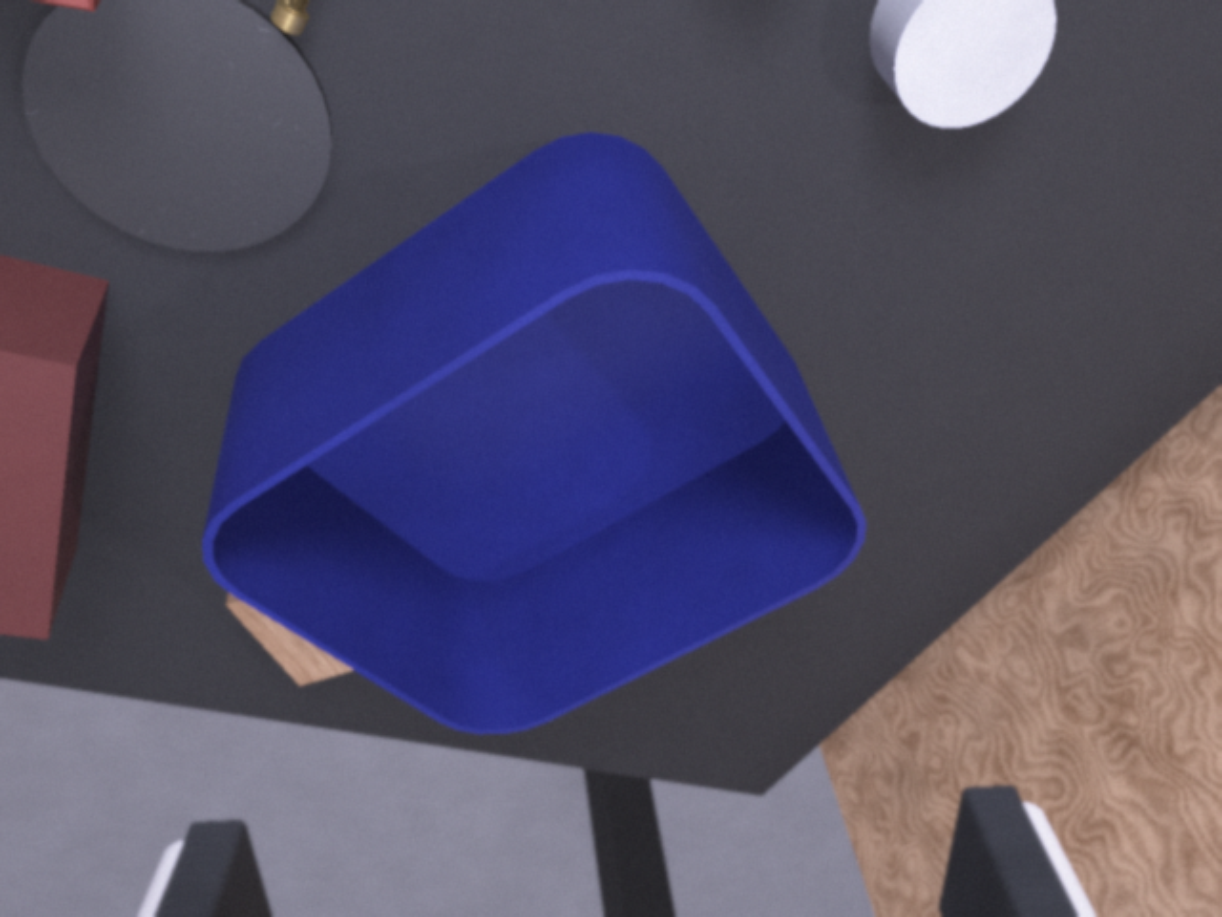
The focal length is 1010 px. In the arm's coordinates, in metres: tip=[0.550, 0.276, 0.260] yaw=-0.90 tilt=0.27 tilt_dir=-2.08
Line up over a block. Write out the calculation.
Block: at (44, 432)
Where the gripper would land: (498, 107)
Error right in the picture ≈ -0.154 m
Error up in the picture ≈ -0.075 m
Picture right, in the arm's axes = (cos(yaw), sin(yaw)) = (cos(-0.90), sin(-0.90)) = (0.622, -0.783)
Picture up, in the arm's axes = (-sin(yaw), cos(yaw)) = (0.783, 0.622)
Move = error right * picture right + error up * picture up = -0.154 * (0.622, -0.783) + (-0.075) * (0.783, 0.622) = (-0.155, 0.074) m
Target = tip + move = (0.550, 0.276) + (-0.155, 0.074) = (0.395, 0.350) m
Distance to move = sqrt((-0.155)^2 + 0.074^2) = 0.172 m
Lined up before moving (within 0.02 m)? 0.172 >= 0.02, so no
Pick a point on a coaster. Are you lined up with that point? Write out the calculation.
Coaster: at (180, 119)
Where the gripper would land: (498, 107)
Error right in the picture ≈ -0.095 m
Error up in the picture ≈ 0.005 m
Picture right, in the arm's axes = (cos(yaw), sin(yaw)) = (cos(-0.90), sin(-0.90)) = (0.622, -0.783)
Picture up, in the arm's axes = (-sin(yaw), cos(yaw)) = (0.783, 0.622)
Move = error right * picture right + error up * picture up = -0.095 * (0.622, -0.783) + 0.005 * (0.783, 0.622) = (-0.055, 0.077) m
Target = tip + move = (0.550, 0.276) + (-0.055, 0.077) = (0.495, 0.353) m
Distance to move = sqrt((-0.055)^2 + 0.077^2) = 0.095 m
Lined up (within 0.02 m)? 0.095 >= 0.02, so no
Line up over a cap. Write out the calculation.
Cap: at (961, 54)
Where the gripper would land: (498, 107)
Error right in the picture ≈ 0.140 m
Error up in the picture ≈ 0.016 m
Picture right, in the arm's axes = (cos(yaw), sin(yaw)) = (cos(-0.90), sin(-0.90)) = (0.622, -0.783)
Picture up, in the arm's axes = (-sin(yaw), cos(yaw)) = (0.783, 0.622)
Move = error right * picture right + error up * picture up = 0.140 * (0.622, -0.783) + 0.016 * (0.783, 0.622) = (0.100, -0.100) m
Target = tip + move = (0.550, 0.276) + (0.100, -0.100) = (0.650, 0.176) m
Distance to move = sqrt(0.100^2 + (-0.100)^2) = 0.141 m
Lined up before moving (within 0.02 m)? 0.141 >= 0.02, so no
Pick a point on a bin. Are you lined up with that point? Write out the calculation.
Bin: at (531, 453)
Where the gripper would land: (498, 107)
Error right in the picture ≈ 0.001 m
Error up in the picture ≈ -0.147 m
Picture right, in the arm's axes = (cos(yaw), sin(yaw)) = (cos(-0.90), sin(-0.90)) = (0.622, -0.783)
Picture up, in the arm's axes = (-sin(yaw), cos(yaw)) = (0.783, 0.622)
Move = error right * picture right + error up * picture up = 0.001 * (0.622, -0.783) + (-0.147) * (0.783, 0.622) = (-0.114, -0.092) m
Target = tip + move = (0.550, 0.276) + (-0.114, -0.092) = (0.436, 0.184) m
Distance to move = sqrt((-0.114)^2 + (-0.092)^2) = 0.146 m
Lined up (within 0.02 m)? 0.146 >= 0.02, so no
